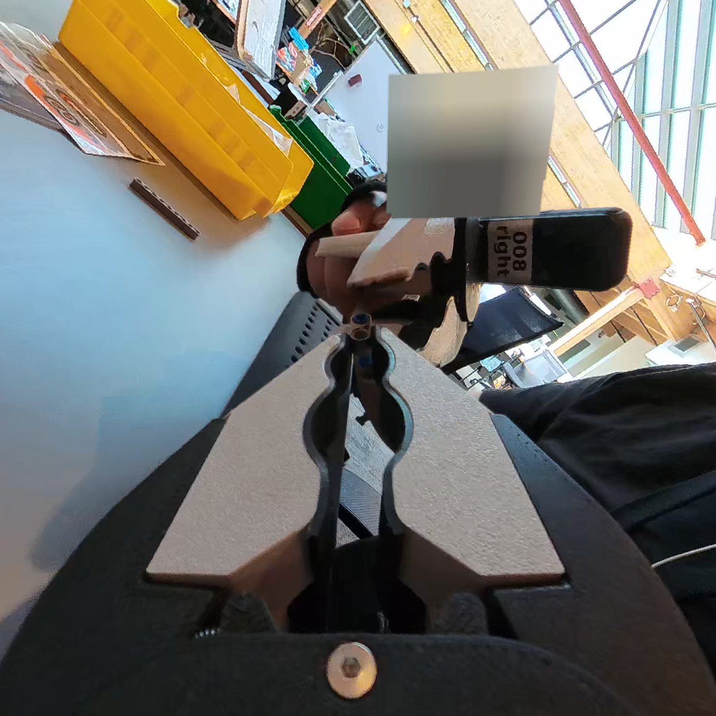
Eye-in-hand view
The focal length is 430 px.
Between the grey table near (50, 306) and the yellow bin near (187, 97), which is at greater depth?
the yellow bin

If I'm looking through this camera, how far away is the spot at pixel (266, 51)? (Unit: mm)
1339mm

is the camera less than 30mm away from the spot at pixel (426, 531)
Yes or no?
no

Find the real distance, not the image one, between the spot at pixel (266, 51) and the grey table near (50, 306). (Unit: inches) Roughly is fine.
56in

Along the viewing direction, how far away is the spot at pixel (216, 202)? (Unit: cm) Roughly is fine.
55cm

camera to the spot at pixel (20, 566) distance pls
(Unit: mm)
149mm

